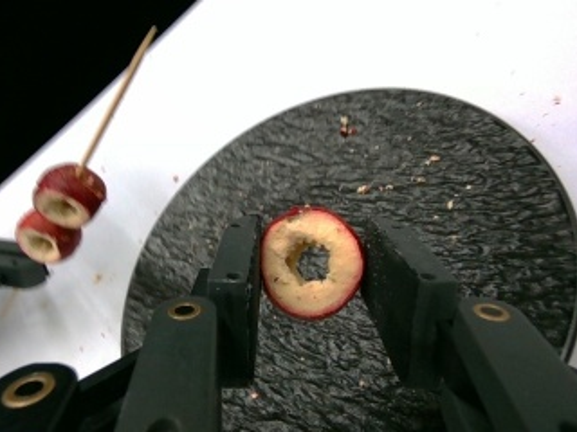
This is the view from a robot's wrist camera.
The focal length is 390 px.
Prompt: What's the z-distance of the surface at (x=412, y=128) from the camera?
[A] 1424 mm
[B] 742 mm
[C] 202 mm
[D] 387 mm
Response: C

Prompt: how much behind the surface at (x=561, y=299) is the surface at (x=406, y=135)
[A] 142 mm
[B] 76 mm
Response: B

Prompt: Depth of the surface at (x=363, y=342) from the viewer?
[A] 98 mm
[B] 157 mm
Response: B

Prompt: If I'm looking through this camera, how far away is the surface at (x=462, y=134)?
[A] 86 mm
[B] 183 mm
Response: B

